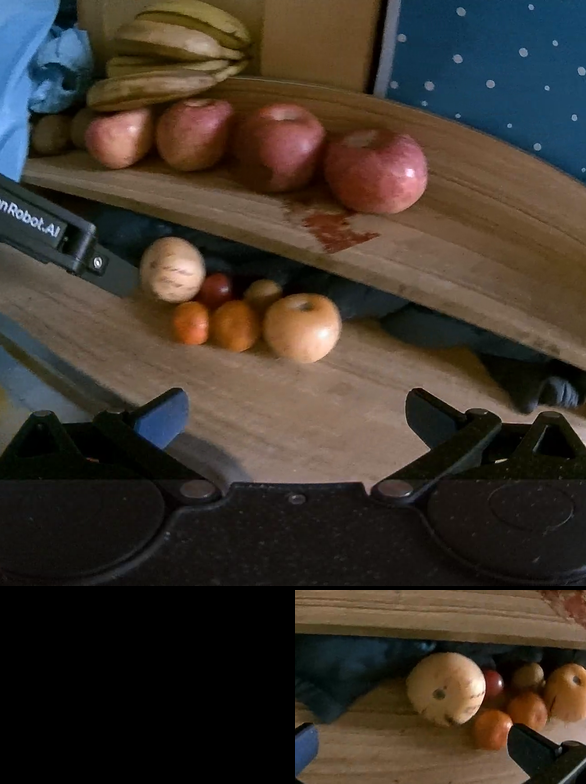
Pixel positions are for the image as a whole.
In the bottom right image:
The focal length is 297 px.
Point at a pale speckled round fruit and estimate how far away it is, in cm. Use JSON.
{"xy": [445, 689], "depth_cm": 17.9}
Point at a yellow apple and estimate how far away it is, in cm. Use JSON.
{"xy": [571, 692], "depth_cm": 20.0}
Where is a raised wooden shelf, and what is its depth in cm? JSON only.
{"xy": [371, 605], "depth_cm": 16.6}
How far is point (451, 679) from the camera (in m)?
0.179
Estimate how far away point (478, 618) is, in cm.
17.6
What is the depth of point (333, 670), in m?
0.184
